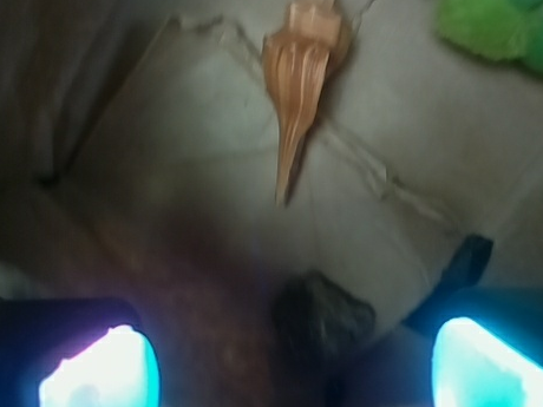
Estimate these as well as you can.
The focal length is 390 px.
**Need to know if the point at (301, 201) is further from the camera than the point at (19, 69).**
yes

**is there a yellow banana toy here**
no

